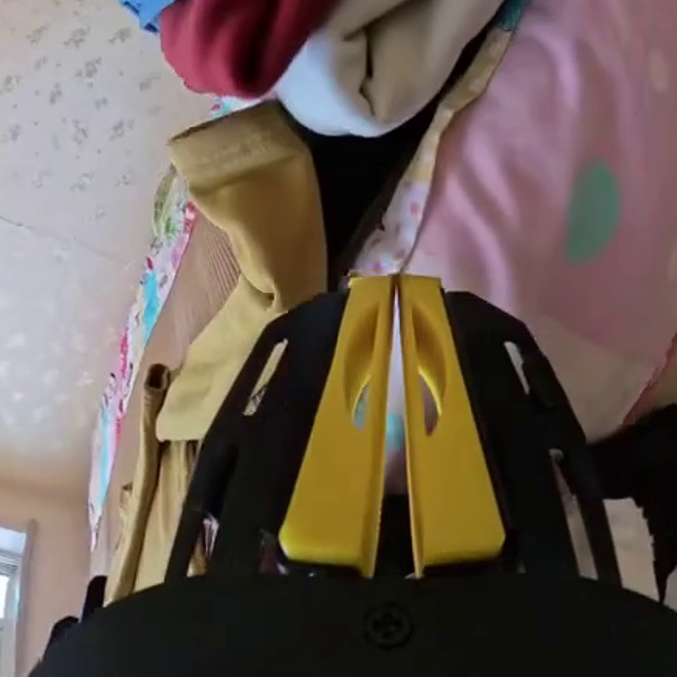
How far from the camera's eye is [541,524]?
62 millimetres

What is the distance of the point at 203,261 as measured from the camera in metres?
0.812

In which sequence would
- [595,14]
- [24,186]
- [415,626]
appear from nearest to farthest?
[415,626], [595,14], [24,186]

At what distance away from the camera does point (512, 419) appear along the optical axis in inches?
3.03

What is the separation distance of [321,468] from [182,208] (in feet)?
4.728

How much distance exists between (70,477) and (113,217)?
56.68 inches

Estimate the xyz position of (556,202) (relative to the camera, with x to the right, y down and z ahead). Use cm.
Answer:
(12.6, -7.8, 22.4)

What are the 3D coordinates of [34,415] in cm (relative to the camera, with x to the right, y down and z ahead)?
(-154.2, 41.8, 193.3)

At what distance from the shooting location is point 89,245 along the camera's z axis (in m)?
1.723

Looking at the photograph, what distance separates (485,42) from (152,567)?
0.750 m

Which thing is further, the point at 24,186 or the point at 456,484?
the point at 24,186

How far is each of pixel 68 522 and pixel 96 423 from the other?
573 mm

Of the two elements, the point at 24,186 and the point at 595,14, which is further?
the point at 24,186

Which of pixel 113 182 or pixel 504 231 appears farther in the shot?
pixel 113 182

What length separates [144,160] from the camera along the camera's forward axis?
165.1 centimetres

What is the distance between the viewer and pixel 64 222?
1.642m

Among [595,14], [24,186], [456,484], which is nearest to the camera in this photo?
[456,484]

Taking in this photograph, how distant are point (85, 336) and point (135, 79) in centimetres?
115.3

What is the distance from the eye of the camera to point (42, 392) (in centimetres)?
190.6

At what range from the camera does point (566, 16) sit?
0.634ft

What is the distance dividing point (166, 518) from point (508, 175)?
612 mm

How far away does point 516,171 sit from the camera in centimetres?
21.9

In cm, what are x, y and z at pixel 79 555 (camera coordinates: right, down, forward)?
(-131.3, 109.9, 187.2)
